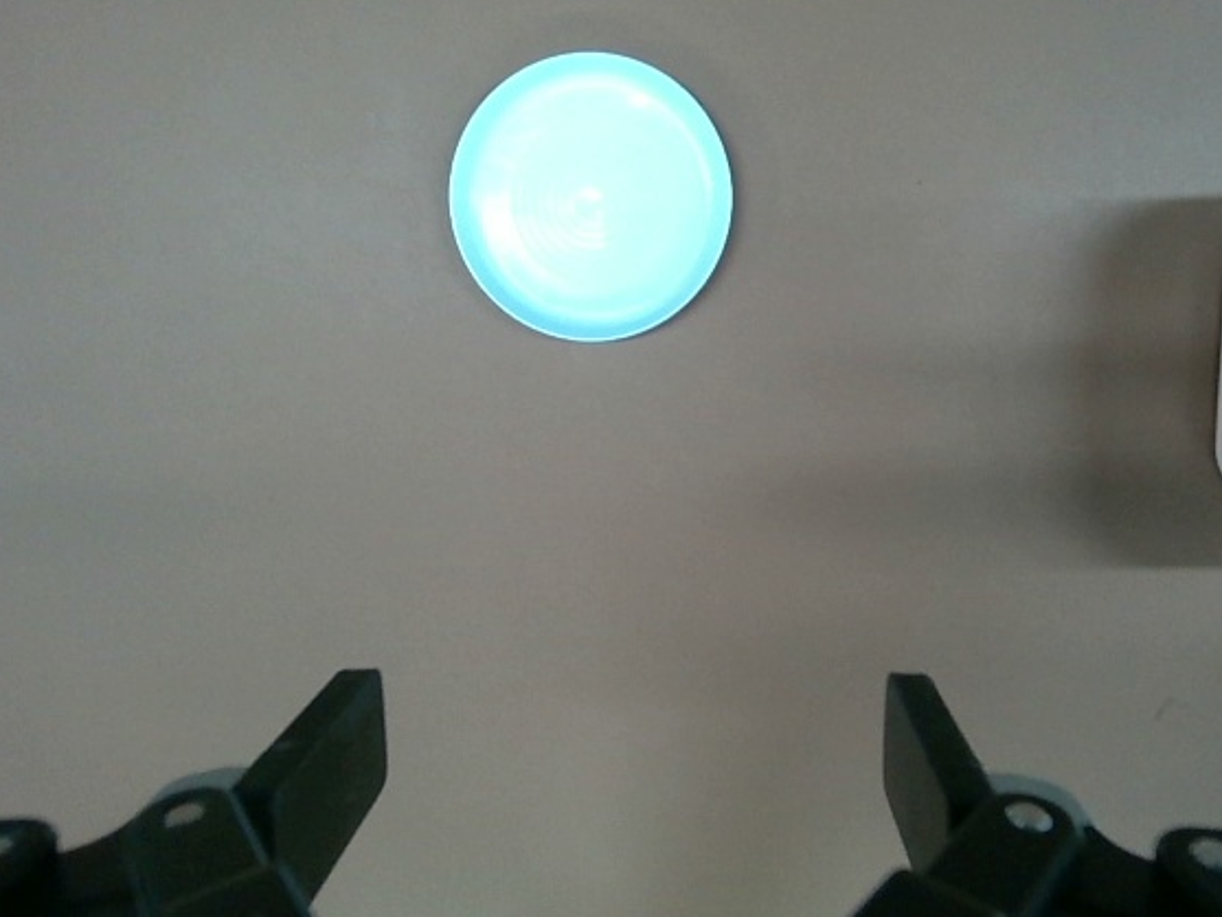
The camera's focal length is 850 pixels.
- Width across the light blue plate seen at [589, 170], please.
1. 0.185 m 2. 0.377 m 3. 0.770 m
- 1
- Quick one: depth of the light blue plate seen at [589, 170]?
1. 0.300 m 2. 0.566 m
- 2
